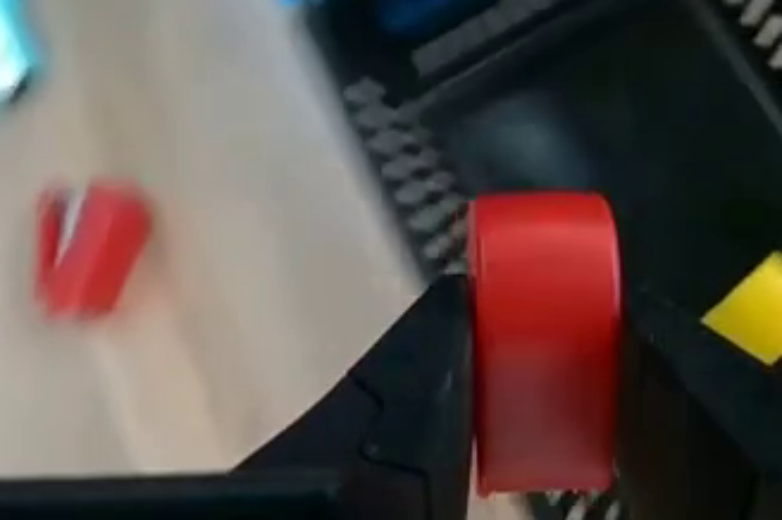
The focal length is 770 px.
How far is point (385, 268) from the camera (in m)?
0.22
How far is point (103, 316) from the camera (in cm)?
23.2
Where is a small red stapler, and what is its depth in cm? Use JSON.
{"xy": [103, 251], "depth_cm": 22.3}
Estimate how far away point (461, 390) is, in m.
0.08
